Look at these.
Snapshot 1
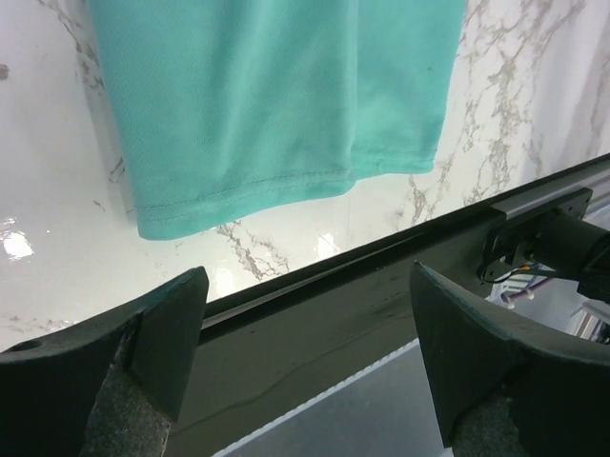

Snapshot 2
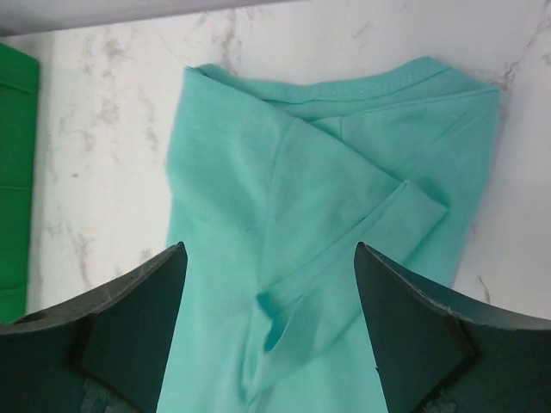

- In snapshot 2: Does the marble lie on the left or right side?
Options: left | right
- left
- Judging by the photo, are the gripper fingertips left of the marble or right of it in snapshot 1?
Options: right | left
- left
